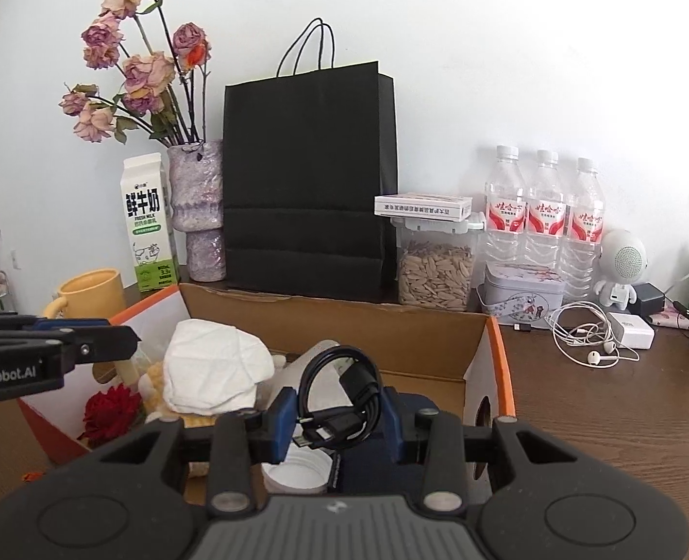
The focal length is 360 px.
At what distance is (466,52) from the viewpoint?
0.446 metres

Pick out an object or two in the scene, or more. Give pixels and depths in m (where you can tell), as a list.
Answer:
- white crumpled cloth (214, 373): 0.225 m
- coiled black cable (343, 397)
- white lid (296, 467): 0.176 m
- box (435, 344): 0.306 m
- red flower (109, 409): 0.212 m

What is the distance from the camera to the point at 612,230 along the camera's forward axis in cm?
43.3

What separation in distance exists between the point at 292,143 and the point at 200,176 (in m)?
0.163

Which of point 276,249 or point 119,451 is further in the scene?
point 276,249

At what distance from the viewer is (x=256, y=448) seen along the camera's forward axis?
0.085 m

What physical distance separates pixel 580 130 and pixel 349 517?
584mm

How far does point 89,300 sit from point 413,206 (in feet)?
1.316

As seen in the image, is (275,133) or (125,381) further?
(275,133)

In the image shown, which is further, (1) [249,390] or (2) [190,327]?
(2) [190,327]

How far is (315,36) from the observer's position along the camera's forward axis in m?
0.497

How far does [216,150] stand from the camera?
520mm

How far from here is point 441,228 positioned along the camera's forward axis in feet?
1.372

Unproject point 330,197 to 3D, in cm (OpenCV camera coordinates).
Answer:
(-1.8, -11.0, 47.4)

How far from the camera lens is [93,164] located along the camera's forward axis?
0.752 m

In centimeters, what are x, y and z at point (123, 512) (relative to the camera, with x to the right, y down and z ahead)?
(-3.7, 3.8, 4.2)

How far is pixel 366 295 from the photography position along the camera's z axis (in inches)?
19.44

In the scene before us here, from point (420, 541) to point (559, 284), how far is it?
0.439m
